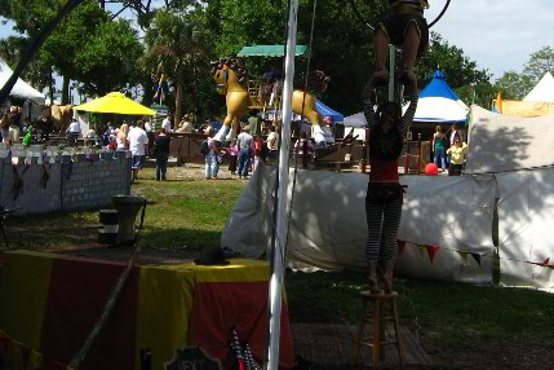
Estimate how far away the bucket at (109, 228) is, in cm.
791.8
